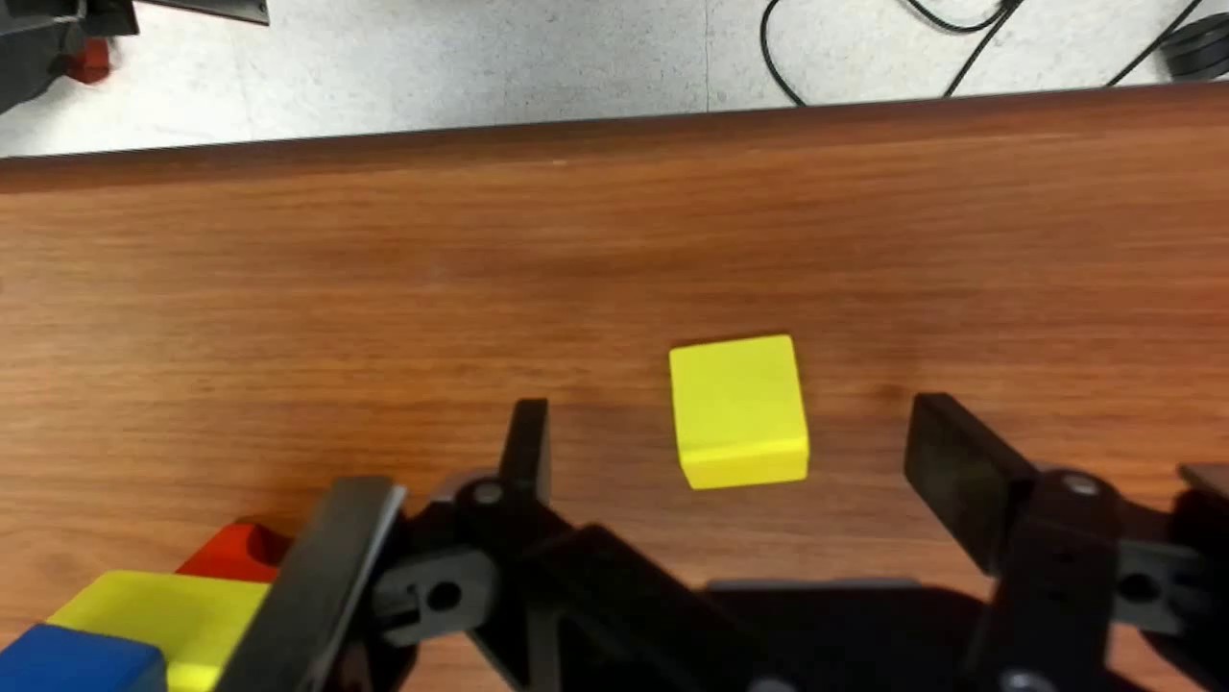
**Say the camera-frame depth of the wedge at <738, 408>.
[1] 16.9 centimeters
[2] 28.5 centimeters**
1

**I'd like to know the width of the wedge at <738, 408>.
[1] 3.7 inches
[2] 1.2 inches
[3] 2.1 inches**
2

